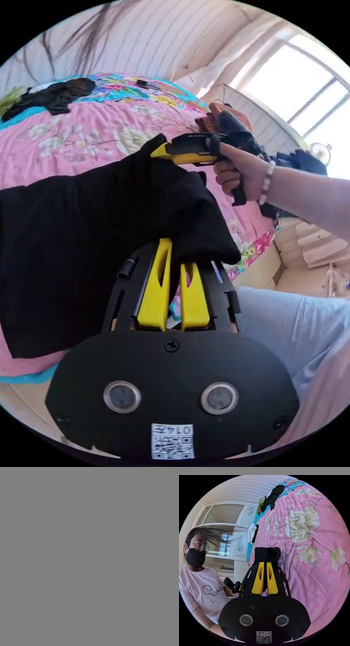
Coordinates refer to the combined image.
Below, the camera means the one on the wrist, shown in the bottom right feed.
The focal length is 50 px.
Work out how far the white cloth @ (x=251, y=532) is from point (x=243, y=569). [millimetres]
1014 mm
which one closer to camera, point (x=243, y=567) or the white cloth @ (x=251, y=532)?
The white cloth @ (x=251, y=532)
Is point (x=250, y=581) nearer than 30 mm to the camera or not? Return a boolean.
False
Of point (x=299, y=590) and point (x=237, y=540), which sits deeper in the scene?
Point (x=237, y=540)
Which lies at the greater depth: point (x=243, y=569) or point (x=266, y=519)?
Point (x=243, y=569)
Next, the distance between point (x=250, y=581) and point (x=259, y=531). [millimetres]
535 mm
